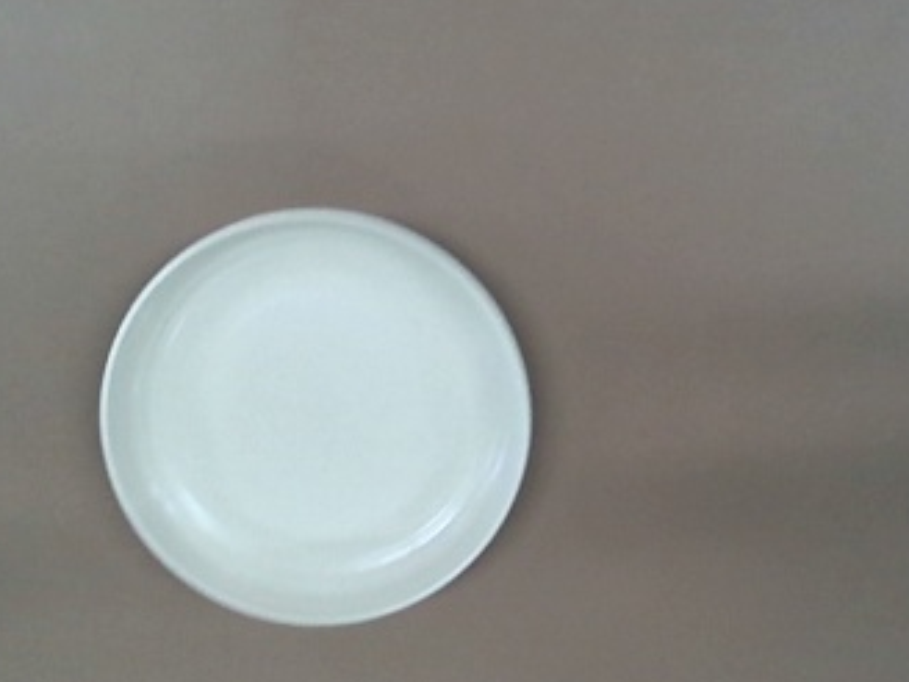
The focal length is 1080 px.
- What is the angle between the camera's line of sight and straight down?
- 12°
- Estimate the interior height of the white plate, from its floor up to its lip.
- 0.017 m
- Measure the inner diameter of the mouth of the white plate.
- 0.190 m
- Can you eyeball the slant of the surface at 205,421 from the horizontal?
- 7°
